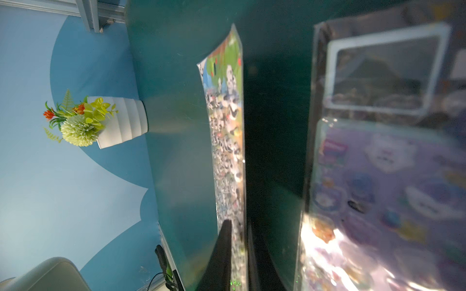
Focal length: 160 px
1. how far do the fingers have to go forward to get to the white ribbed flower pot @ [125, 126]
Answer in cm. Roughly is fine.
About 32 cm.
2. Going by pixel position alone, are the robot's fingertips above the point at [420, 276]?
Yes.
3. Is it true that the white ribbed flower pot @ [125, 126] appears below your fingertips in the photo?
No.
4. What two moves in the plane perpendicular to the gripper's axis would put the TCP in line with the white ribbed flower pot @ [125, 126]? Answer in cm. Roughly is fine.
Left 28 cm, then down 7 cm.
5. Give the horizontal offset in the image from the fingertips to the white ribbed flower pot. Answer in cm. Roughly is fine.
Left 28 cm.
